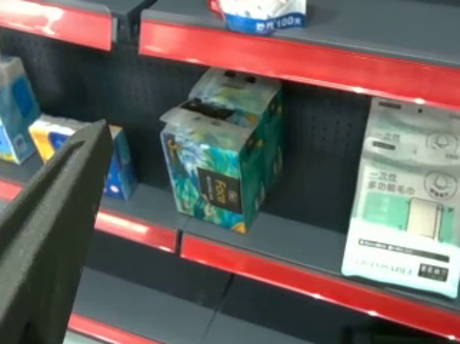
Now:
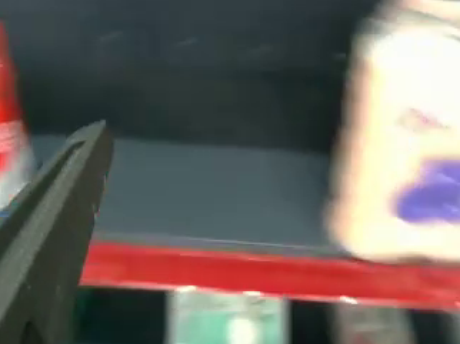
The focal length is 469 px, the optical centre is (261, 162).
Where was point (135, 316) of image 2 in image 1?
[310, 200]
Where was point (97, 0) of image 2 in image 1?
out of view
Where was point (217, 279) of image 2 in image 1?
[450, 92]
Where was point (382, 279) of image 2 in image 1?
out of view
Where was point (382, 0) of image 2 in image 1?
out of view
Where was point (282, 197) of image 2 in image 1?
out of view
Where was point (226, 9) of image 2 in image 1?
out of view
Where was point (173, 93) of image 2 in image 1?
out of view
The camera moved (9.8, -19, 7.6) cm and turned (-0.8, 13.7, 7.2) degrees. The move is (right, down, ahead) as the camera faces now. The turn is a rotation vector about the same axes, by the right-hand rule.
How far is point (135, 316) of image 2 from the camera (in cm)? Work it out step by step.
Match in image 1: (310, 200)
Lens distortion: small
With the camera's turn undone = (310, 200) rotated by (0.8, -13.7, -7.2) degrees = (202, 194)
Shift in y = 194 − 316 = -122 px
Pixels from centre = 194 − 162 = 32 px
Depth = (focal length × move down − pixels from centre × move ahead) ÷ shift = (469 × (-19) − 32 × 7.6) ÷ (-122) = (-8911 − 243.2) ÷ (-122) = -9154.2 ÷ (-122) = 75.0 cm
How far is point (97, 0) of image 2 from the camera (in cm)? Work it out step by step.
Match in image 1: out of view, so can't triangulate
Depth ≈ 56.0 cm
